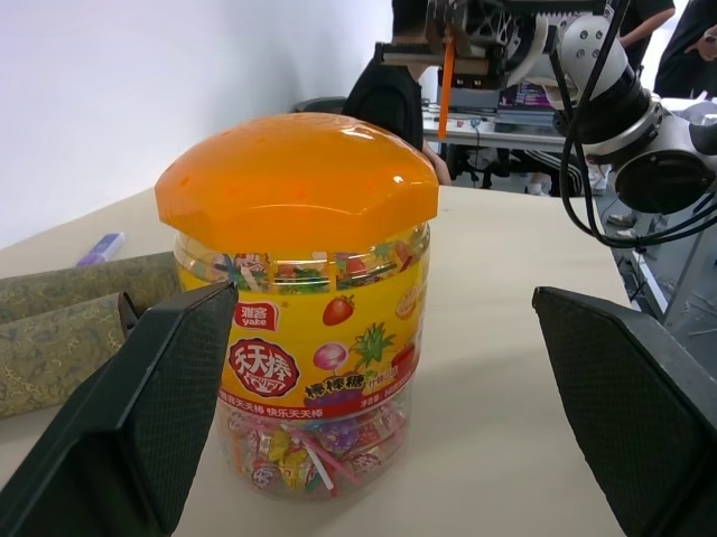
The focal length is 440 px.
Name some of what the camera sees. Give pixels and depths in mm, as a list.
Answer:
- domed orange lid (298, 168): 171 mm
- purple marker (101, 245): 581 mm

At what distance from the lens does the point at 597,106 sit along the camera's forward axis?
0.335 metres

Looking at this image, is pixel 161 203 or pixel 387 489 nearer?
pixel 161 203

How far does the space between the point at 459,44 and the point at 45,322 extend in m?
0.343

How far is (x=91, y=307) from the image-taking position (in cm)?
33.2

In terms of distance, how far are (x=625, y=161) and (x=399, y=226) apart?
0.275 m

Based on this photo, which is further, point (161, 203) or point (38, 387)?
point (38, 387)

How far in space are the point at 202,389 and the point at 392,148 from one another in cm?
14.8

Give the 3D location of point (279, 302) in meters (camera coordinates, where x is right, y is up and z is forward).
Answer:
(-0.032, -0.014, 0.182)

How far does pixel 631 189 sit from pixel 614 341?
354 mm

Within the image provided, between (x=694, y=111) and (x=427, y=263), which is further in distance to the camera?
(x=694, y=111)

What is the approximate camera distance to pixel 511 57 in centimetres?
25.7

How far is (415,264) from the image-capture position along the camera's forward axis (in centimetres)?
20.2

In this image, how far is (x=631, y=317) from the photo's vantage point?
73mm

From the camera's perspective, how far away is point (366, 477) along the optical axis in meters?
0.254

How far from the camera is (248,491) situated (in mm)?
271

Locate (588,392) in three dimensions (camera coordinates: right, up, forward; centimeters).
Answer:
(4.2, -2.3, 8.0)

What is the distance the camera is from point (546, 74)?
30.9cm
